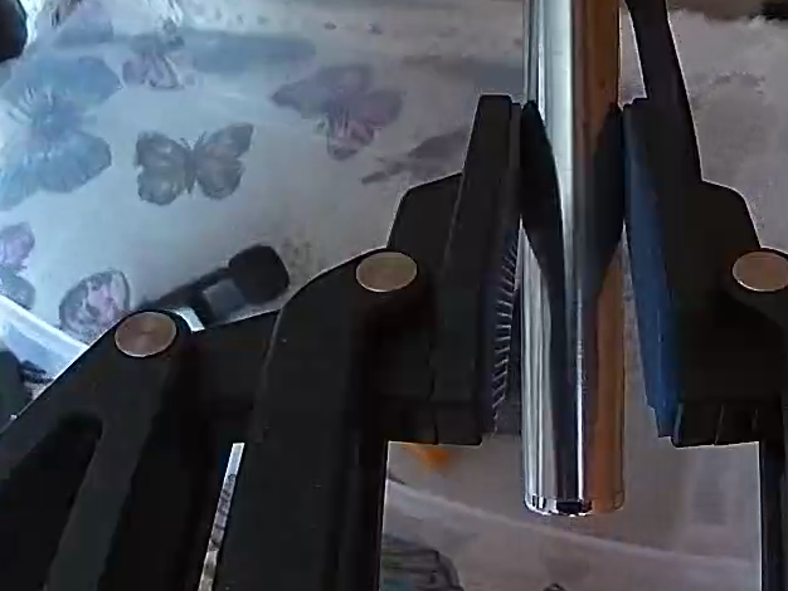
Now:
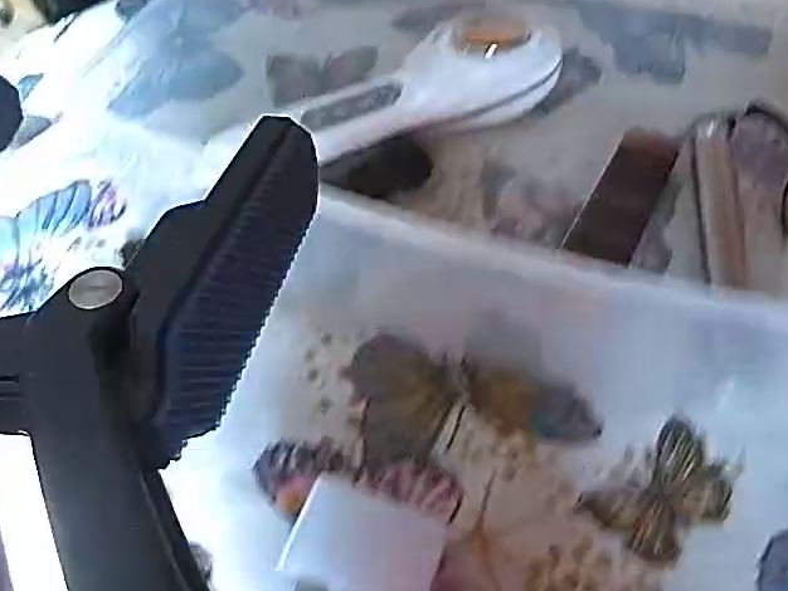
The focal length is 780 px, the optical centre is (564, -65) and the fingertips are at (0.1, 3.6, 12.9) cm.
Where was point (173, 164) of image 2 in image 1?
[34, 266]
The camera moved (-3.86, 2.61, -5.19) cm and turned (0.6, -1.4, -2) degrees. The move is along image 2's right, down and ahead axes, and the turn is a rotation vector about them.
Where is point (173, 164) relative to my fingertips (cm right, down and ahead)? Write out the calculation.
In image 1: (34, 266)
Lens distortion: too large to triangulate
Depth by eye ≈ 28.1 cm
Right of the camera ≈ -16.1 cm
Down from the camera ≈ 9.4 cm
Offset = (right, down, depth) - fingertips = (-16.1, 9.4, 28.1) - (0.1, 3.6, 12.9) = (-16.2, 5.8, 15.2) cm
Is that point where the fingertips would close? no
